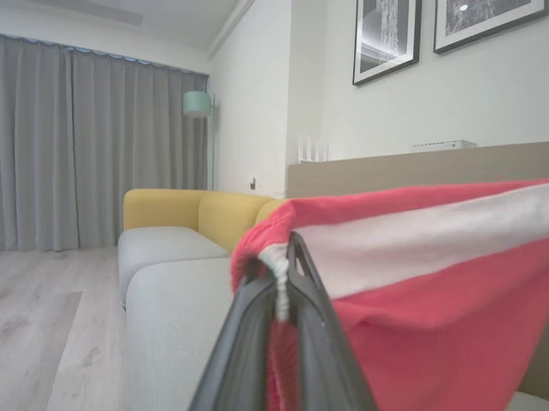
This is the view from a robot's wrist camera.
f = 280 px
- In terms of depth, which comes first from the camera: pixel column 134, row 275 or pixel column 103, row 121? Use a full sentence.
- Of pixel column 134, row 275 and pixel column 103, row 121, the camera is closer to pixel column 134, row 275.
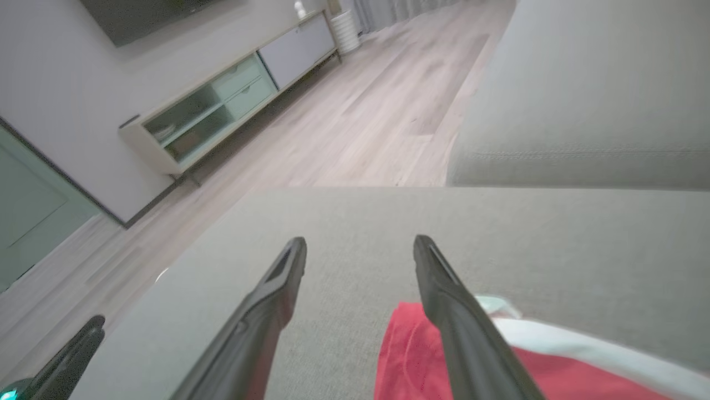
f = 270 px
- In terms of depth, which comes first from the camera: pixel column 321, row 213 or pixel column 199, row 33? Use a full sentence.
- Of pixel column 321, row 213 and pixel column 199, row 33, the camera is closer to pixel column 321, row 213.
